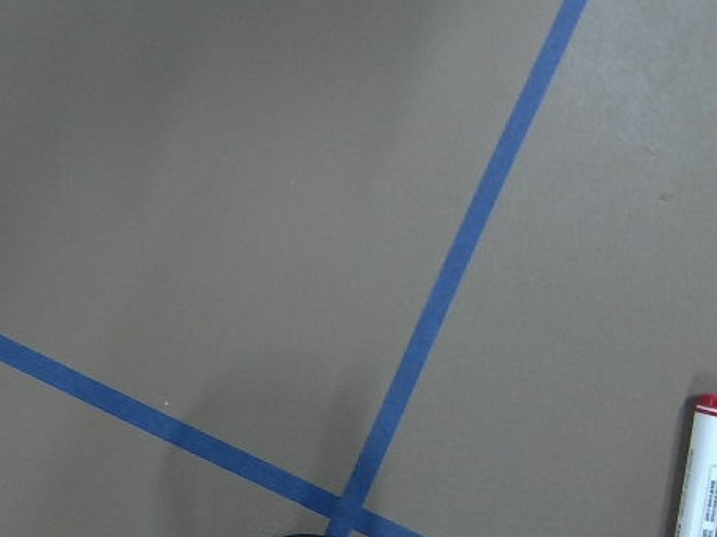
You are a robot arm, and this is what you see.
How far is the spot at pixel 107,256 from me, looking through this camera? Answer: 31.1 cm
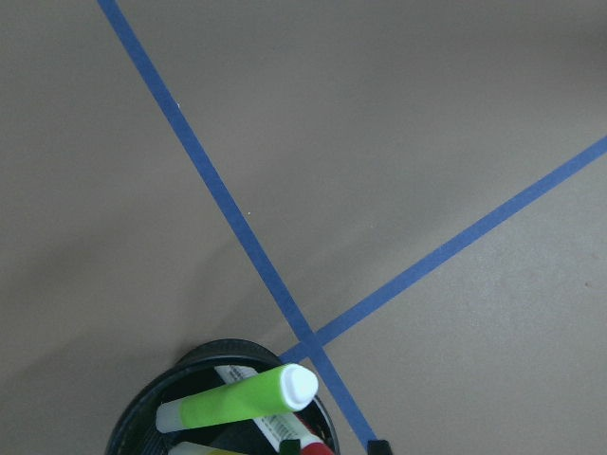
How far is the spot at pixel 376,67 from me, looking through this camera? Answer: 30.4 cm
